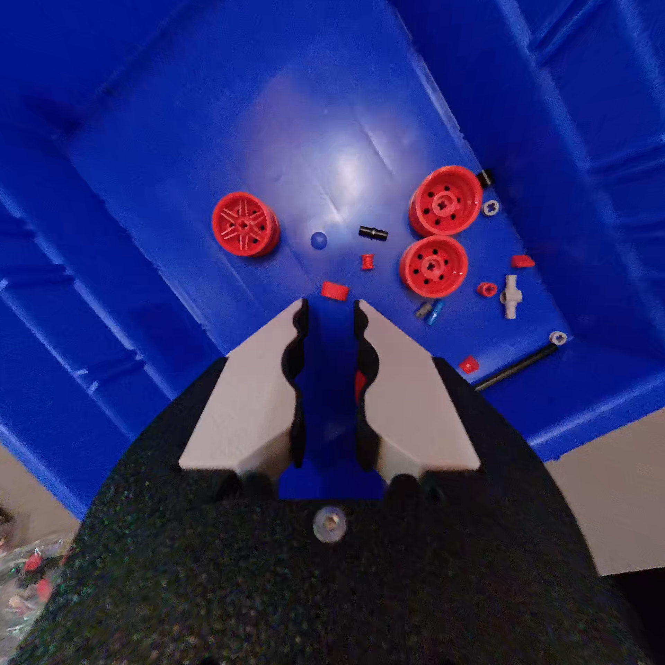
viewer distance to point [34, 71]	128 millimetres.
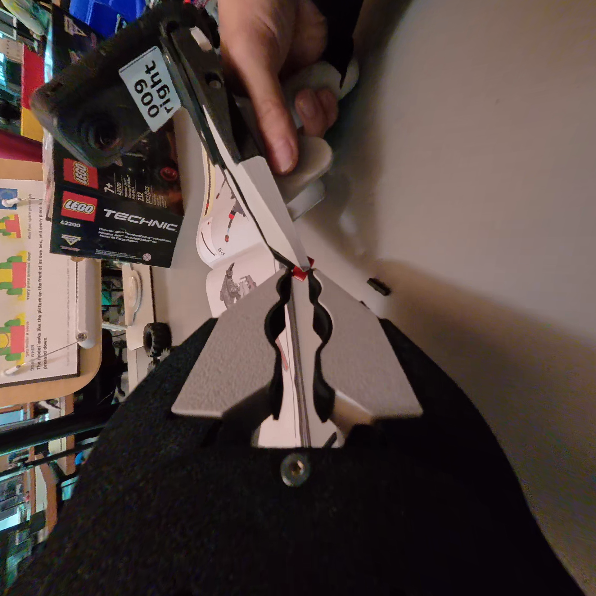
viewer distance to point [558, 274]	115 millimetres.
